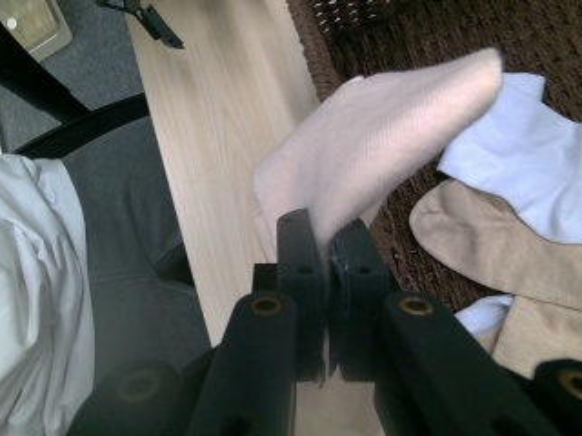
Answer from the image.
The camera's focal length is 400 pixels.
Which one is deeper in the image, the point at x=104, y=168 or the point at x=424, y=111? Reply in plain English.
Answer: The point at x=104, y=168 is deeper.
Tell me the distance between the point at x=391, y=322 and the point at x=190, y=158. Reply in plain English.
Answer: The distance is about 0.322 metres.
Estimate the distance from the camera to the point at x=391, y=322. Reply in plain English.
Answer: 0.068 metres, roughly.
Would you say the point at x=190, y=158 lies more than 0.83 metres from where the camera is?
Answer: No.
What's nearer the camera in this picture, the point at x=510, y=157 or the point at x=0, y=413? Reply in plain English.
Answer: That's the point at x=510, y=157.
